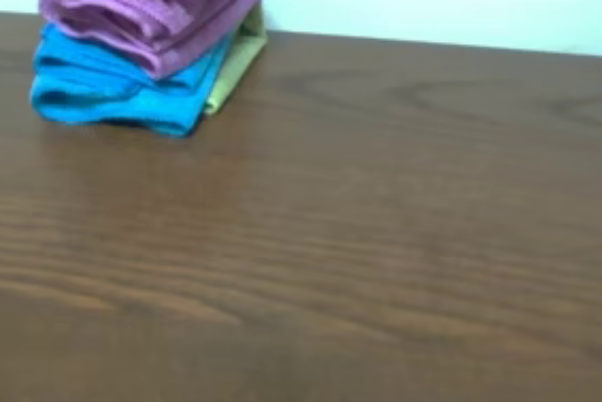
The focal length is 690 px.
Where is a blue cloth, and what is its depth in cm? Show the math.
Position in the image: (92, 86)
Opposite edges: (36, 75), (212, 85)
Size in pixels = √((212 - 36)² + (85 - 75)²) = 176 px
True size ≈ 11.6 cm
Distance = focal length · true size / size in pixels = 690 · 11.6 / 176 = 45.5 cm
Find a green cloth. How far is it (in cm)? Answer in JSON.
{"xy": [239, 69], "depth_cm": 52.4}
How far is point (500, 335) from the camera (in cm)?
32.8
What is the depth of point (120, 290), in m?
0.345
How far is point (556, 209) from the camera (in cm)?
40.7
